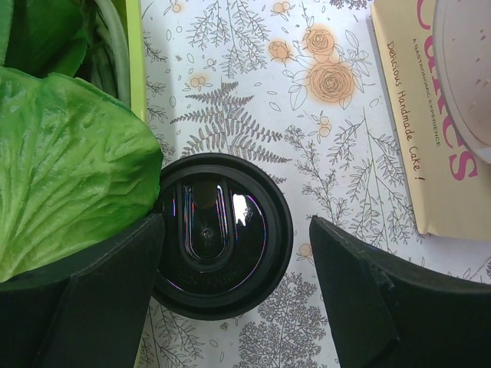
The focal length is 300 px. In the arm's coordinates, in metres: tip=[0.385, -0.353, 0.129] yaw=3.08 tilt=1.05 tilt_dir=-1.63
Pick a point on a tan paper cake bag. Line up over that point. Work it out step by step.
Tan paper cake bag: at (443, 212)
Going straight down, the gripper lands at: (236, 224)
Error right in the picture ≈ 0.164 m
Error up in the picture ≈ 0.013 m
Picture right, in the arm's axes = (cos(yaw), sin(yaw)) = (cos(3.08), sin(3.08)) = (-0.998, 0.062)
Picture up, in the arm's axes = (-sin(yaw), cos(yaw)) = (-0.062, -0.998)
Move = error right × picture right + error up × picture up = 0.164 × (-0.998, 0.062) + 0.013 × (-0.062, -0.998) = (-0.164, -0.003) m
Target = tip + move = (0.385, -0.353) + (-0.164, -0.003) = (0.221, -0.356) m
Distance to move = √((-0.164)² + (-0.003)²) = 0.164 m
Already lined up (within 0.02 m)? 0.164 ≥ 0.02, so no
